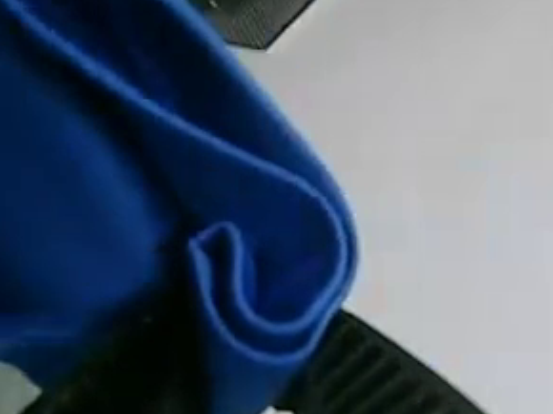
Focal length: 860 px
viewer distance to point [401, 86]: 39.0 inches
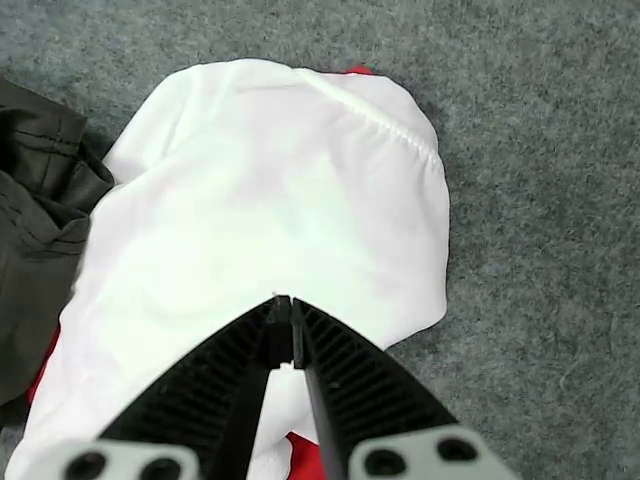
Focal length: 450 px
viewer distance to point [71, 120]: 8.4 inches
